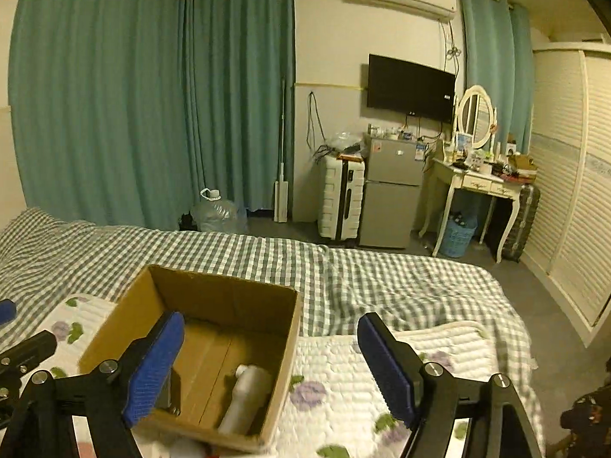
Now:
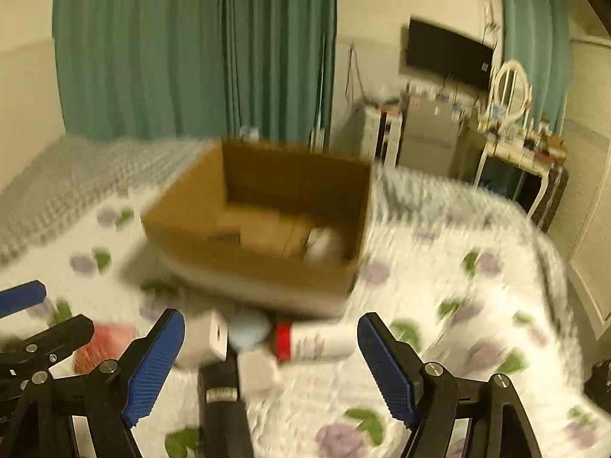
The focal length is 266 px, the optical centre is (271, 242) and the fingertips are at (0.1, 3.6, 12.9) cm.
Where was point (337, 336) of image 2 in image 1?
out of view
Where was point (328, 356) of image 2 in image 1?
out of view
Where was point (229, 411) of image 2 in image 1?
out of view
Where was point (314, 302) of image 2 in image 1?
[238, 445]
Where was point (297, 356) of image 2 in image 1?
out of view
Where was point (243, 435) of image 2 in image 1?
out of view
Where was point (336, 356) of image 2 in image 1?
out of view
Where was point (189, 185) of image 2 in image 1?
[122, 317]
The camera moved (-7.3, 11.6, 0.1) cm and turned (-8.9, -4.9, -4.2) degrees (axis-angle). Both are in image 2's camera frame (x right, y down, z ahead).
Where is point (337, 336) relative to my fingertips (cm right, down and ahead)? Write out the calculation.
Same point in image 1: out of view, so can't triangulate
Depth by eye ≈ 23.8 cm
Right of the camera ≈ 6.3 cm
Down from the camera ≈ 9.1 cm
Offset = (right, down, depth) − fingertips = (6.3, 9.1, 23.8) − (0.1, 3.6, 12.9) = (6.2, 5.5, 10.9) cm
Between the fingers? no
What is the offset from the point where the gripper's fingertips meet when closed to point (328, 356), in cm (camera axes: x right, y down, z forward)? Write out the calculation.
Same point in image 1: out of view, so can't triangulate
Depth by eye ≈ 23.9 cm
Right of the camera ≈ 5.6 cm
Down from the camera ≈ 11.2 cm
Offset = (right, down, depth) − fingertips = (5.6, 11.2, 23.9) − (0.1, 3.6, 12.9) = (5.5, 7.6, 11.0) cm
Between the fingers? no
